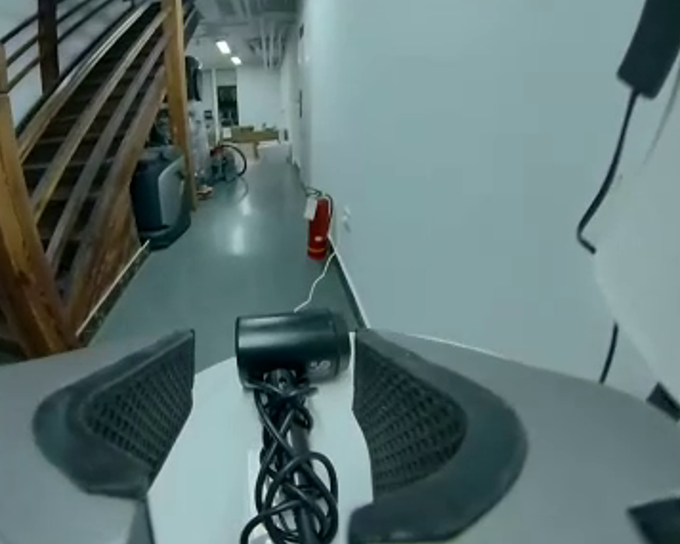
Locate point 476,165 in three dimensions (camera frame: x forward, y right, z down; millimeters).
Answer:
(559, 293, -208)

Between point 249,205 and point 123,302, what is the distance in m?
1.696

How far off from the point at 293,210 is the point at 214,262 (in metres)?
1.074

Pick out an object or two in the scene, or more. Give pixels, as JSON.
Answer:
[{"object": "hair dryer", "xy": [293, 348]}]

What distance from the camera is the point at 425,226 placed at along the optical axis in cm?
80.9

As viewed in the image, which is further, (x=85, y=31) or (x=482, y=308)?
(x=85, y=31)

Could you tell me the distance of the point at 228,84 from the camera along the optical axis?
11.495 feet

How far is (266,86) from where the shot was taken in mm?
3763

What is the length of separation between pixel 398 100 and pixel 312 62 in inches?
70.35

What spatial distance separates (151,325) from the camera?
1.291 m

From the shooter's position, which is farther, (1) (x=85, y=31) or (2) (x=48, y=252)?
(1) (x=85, y=31)

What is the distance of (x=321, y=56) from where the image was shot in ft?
5.512

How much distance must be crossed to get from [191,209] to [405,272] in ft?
7.413

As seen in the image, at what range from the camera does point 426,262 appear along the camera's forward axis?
83.0cm

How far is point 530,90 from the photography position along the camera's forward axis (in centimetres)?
37.6

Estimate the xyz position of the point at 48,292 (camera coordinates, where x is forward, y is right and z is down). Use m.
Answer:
(0.698, -0.972, 0.144)

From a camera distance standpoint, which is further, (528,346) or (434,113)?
(434,113)

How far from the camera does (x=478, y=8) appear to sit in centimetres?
39.7
